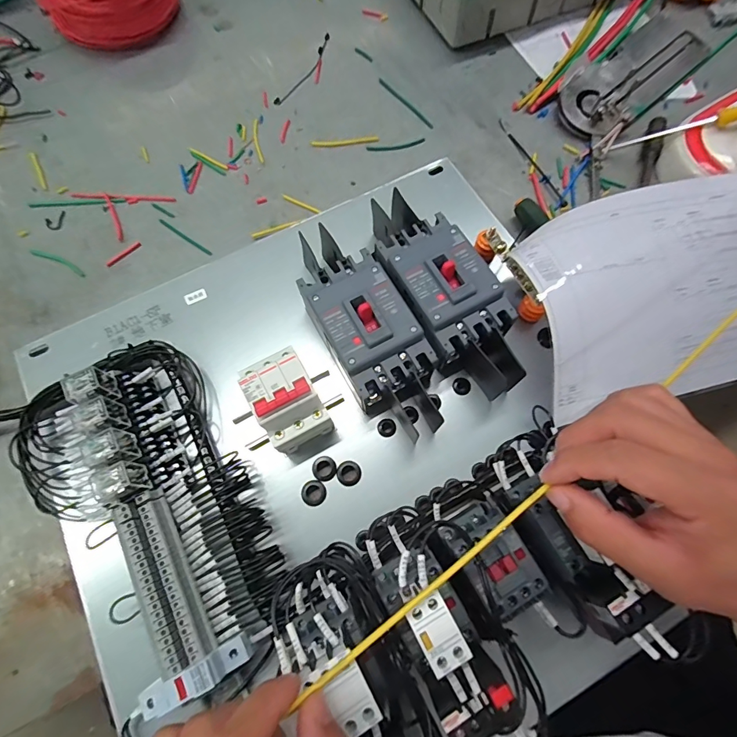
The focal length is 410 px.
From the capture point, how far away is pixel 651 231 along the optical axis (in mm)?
383

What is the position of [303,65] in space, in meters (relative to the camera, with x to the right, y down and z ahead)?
(-0.093, -0.429, 0.585)

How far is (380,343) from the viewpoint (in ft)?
1.157

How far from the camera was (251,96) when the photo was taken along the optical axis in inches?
22.61

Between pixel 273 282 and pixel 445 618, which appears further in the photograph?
pixel 273 282

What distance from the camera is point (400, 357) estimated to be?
366 mm

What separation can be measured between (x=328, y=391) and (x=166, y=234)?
28.7 centimetres

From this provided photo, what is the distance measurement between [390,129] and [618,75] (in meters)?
0.308

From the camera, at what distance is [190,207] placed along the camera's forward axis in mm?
512

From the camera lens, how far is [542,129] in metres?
0.533

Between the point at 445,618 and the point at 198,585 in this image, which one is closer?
the point at 445,618

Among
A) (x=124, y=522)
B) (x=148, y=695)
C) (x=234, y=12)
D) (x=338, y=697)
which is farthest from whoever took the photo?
(x=234, y=12)

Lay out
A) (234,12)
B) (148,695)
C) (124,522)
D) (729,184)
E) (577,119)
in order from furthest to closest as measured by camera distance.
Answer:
1. (234,12)
2. (577,119)
3. (729,184)
4. (124,522)
5. (148,695)

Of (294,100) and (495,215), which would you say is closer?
(495,215)

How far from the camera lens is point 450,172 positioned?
49.6 cm

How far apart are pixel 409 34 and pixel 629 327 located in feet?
1.754

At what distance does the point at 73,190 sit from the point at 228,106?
23.1 centimetres

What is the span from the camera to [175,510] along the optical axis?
34.2cm

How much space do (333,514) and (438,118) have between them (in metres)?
0.506

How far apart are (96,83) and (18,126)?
12.1 centimetres

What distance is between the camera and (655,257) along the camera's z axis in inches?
14.67

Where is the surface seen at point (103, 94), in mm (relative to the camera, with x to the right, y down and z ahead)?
(-376, -388, 585)

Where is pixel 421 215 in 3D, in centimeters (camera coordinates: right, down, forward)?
(6.3, -18.5, 49.9)
